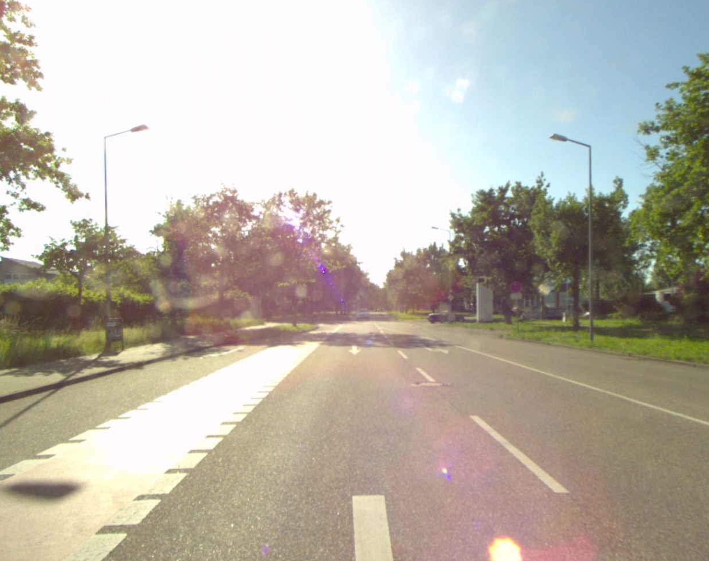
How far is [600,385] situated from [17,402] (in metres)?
11.9

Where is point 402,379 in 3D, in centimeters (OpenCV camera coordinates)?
(112, 232, 1209)

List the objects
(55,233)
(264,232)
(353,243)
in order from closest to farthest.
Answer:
(55,233) → (353,243) → (264,232)

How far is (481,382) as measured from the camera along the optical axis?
1163cm

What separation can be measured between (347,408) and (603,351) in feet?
46.0

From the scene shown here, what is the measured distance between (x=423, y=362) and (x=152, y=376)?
7.80 metres

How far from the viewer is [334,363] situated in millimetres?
15758

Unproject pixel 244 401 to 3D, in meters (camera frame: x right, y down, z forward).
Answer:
(-2.05, 2.27, 9.64)

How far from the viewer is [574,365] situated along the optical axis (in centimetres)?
1533

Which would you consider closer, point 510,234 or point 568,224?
point 568,224

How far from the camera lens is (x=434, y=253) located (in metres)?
74.4

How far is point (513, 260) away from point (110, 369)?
1105 inches

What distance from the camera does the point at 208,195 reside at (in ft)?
155

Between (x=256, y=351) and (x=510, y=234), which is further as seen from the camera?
(x=510, y=234)

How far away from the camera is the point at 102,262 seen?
21.7 metres

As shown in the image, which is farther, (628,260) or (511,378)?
(628,260)

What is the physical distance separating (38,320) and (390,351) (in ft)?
56.1

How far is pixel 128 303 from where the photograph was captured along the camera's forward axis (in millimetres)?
32969

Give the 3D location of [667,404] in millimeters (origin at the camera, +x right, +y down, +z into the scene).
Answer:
(5490, 2180, 9115)

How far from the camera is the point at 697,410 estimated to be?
340 inches

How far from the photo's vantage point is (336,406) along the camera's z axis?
29.3 feet

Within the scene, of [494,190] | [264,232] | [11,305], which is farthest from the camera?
[264,232]

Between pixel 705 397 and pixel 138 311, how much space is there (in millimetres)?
31921
